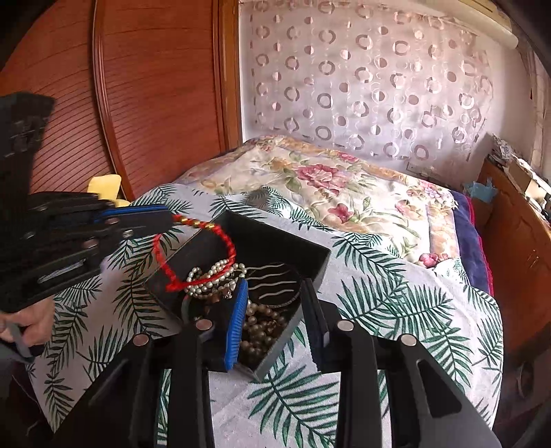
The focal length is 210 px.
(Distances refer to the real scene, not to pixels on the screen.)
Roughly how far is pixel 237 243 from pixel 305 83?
77.42 inches

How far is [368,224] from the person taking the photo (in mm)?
749

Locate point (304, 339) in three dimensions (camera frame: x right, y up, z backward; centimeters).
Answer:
(2.9, -10.3, -18.6)

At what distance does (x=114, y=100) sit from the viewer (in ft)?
1.773

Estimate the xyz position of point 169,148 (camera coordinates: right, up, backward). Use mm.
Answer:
(-534, 425, -922)

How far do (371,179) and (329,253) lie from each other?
1.014 metres

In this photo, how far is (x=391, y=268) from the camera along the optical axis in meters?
0.246

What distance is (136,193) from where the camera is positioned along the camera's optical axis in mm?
836

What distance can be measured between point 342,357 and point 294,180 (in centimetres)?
95.9

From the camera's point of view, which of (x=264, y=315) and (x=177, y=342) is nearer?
(x=177, y=342)

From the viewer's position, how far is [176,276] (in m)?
0.200

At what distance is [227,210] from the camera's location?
0.240 m

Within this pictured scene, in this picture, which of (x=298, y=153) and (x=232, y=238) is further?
(x=298, y=153)

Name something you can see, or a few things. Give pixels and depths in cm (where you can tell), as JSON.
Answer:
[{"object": "black tray", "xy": [275, 237], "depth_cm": 22.1}, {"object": "pearls", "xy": [222, 285], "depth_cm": 20.8}, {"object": "red cord bracelet", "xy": [199, 255]}]

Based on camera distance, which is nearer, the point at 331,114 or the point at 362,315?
the point at 362,315

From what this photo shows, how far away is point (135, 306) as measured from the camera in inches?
8.10

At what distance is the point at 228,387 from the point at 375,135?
2029 mm

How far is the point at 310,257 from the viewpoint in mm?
206
